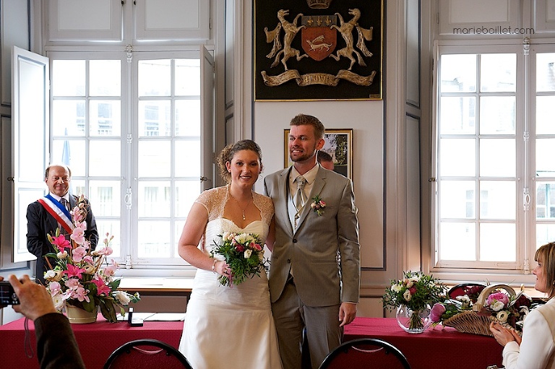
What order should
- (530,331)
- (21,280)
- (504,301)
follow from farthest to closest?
(504,301), (530,331), (21,280)

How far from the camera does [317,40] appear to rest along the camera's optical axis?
18.4ft

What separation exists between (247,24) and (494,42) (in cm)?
235

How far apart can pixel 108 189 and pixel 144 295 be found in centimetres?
128

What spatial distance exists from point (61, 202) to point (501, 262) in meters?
3.99

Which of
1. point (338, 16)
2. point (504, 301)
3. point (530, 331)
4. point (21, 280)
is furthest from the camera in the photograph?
point (338, 16)

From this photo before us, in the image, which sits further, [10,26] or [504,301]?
[10,26]

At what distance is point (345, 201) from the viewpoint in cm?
328

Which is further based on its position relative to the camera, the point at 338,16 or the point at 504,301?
the point at 338,16

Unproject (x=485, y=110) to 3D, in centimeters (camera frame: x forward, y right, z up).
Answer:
(601, 197, 71)

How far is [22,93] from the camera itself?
5711 millimetres

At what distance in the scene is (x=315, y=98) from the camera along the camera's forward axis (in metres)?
5.62

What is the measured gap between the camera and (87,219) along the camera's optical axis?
5172mm

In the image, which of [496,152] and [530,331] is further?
[496,152]

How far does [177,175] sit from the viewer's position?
6.16m

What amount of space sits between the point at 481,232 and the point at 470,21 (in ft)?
6.61

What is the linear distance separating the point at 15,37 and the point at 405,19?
3629 millimetres

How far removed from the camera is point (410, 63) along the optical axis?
5824 mm

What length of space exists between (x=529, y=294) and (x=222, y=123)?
10.4 ft

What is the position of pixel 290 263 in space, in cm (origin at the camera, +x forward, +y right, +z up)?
(322, 6, -40)

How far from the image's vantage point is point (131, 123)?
6.20 meters

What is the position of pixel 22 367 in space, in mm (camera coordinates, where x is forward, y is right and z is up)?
(3170, -1275, -919)

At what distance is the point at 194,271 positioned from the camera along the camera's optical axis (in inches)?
241
